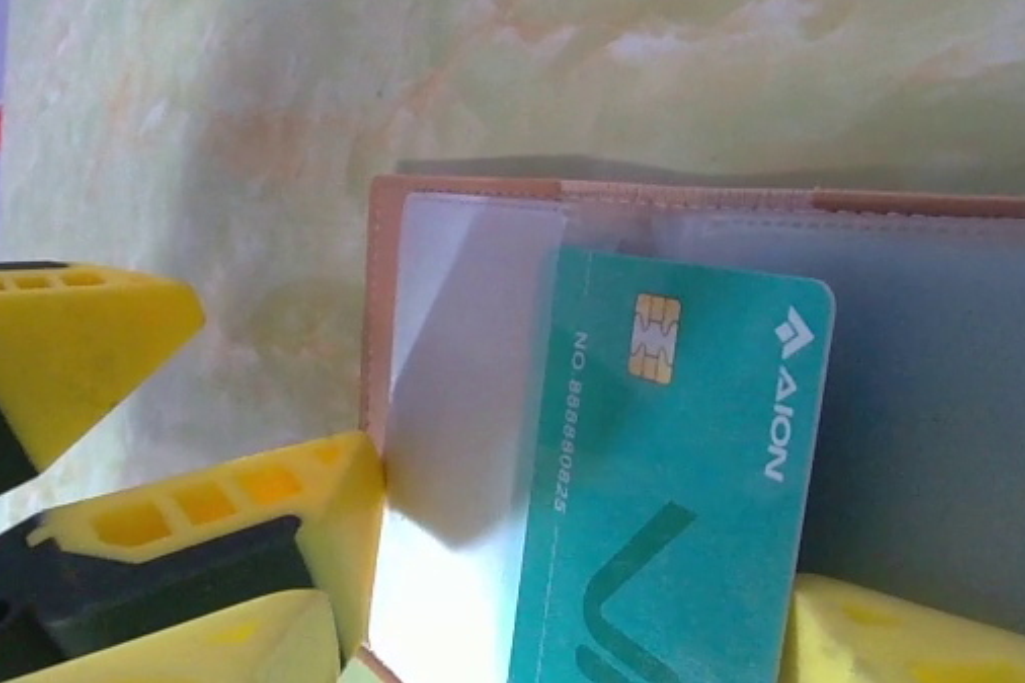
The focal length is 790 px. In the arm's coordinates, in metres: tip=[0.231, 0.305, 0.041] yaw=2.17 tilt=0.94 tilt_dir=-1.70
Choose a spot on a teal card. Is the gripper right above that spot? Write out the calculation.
Teal card: at (663, 534)
Spot straight below the gripper: (612, 604)
Offset right in the image ≈ 0.009 m
Offset up in the image ≈ 0.010 m
Image right, in the arm's axes = (cos(yaw), sin(yaw)) = (cos(2.17), sin(2.17)) = (-0.564, 0.826)
Image up, in the arm's axes = (-sin(yaw), cos(yaw)) = (-0.826, -0.564)
Move = offset right * image right + offset up * image up = 0.009 * (-0.564, 0.826) + 0.010 * (-0.826, -0.564) = (-0.013, 0.002) m
New position = tip + move = (0.231, 0.305) + (-0.013, 0.002) = (0.218, 0.307) m
Length of the move = sqrt((-0.013)^2 + 0.002^2) = 0.013 m
Lined up (within 0.02 m)? 0.013 < 0.02, so yes
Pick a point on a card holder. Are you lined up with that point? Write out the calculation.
Card holder: at (493, 203)
Spot straight below the gripper: (612, 604)
Offset right in the image ≈ -0.038 m
Offset up in the image ≈ 0.063 m
Image right, in the arm's axes = (cos(yaw), sin(yaw)) = (cos(2.17), sin(2.17)) = (-0.564, 0.826)
Image up, in the arm's axes = (-sin(yaw), cos(yaw)) = (-0.826, -0.564)
Move = offset right * image right + offset up * image up = -0.038 * (-0.564, 0.826) + 0.063 * (-0.826, -0.564) = (-0.031, -0.067) m
New position = tip + move = (0.231, 0.305) + (-0.031, -0.067) = (0.200, 0.238) m
Length of the move = sqrt((-0.031)^2 + (-0.067)^2) = 0.074 m
Lined up (within 0.02 m)? 0.074 >= 0.02, so no
